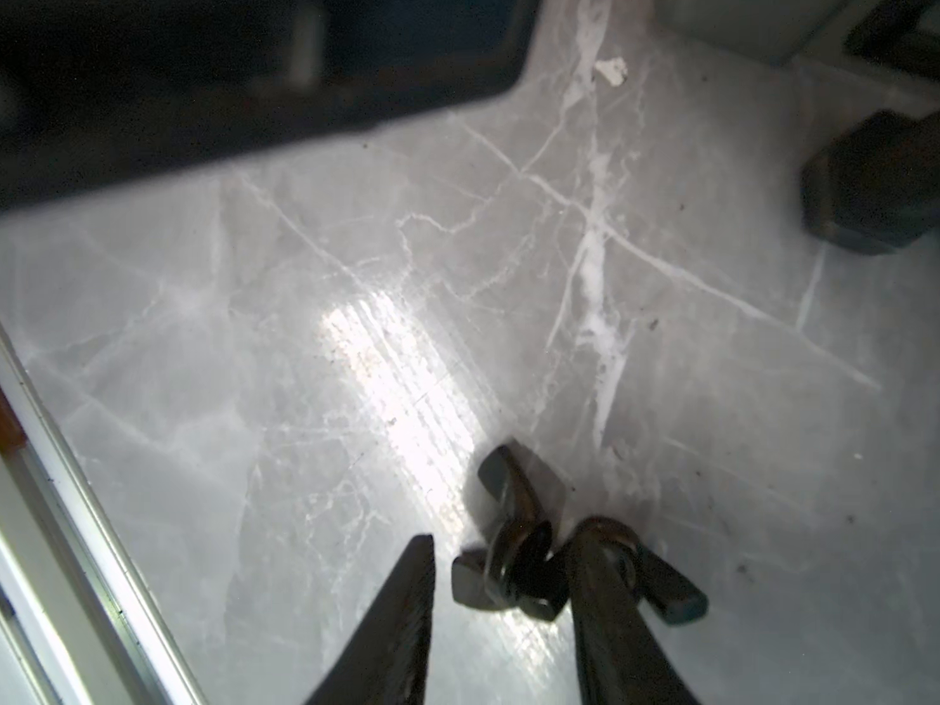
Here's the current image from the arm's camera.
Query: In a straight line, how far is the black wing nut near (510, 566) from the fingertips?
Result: roughly 0.006 m
